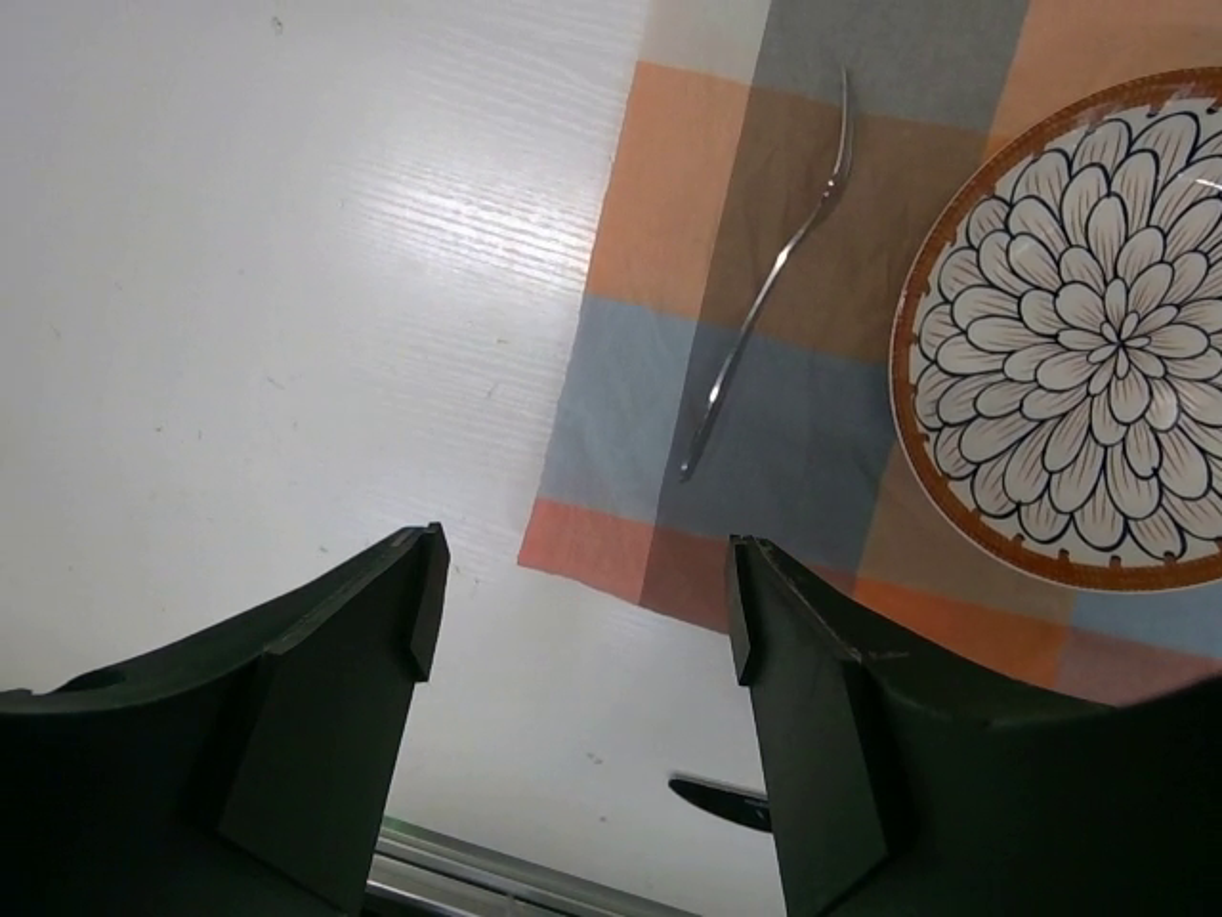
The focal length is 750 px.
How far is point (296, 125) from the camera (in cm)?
35.4
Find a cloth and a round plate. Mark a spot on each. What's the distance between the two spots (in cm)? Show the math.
Cloth: pixel (732, 123), depth: about 32.1 cm
Round plate: pixel (1058, 335), depth: about 32.4 cm
Gap across the image: about 16.9 cm
Depth gap = 32.4 - 32.1 = 0.3 cm
Total distance = sqrt(gap across the image^2 + depth gap^2) = sqrt(16.9^2 + 0.3^2) = 16.9 cm
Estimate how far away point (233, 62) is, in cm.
35.0
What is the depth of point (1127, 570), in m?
0.323
